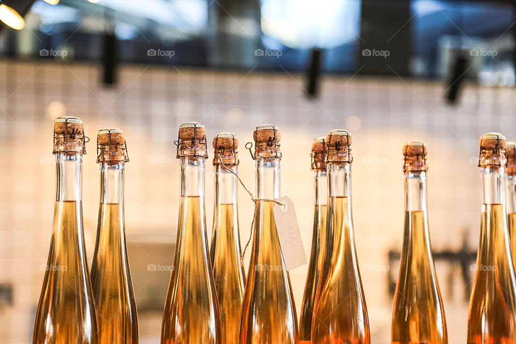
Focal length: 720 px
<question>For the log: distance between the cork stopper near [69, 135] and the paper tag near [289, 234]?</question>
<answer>24.5 centimeters</answer>
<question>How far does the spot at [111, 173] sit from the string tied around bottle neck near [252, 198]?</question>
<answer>14.8 centimeters</answer>
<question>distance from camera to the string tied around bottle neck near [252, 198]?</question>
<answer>76.0 centimeters</answer>
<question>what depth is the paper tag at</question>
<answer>75.6 centimeters</answer>
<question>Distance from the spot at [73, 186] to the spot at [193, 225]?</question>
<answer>13.0 centimeters</answer>
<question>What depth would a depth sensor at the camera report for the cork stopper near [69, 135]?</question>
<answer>70.1 centimeters</answer>
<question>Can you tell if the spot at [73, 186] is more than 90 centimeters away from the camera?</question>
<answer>No</answer>
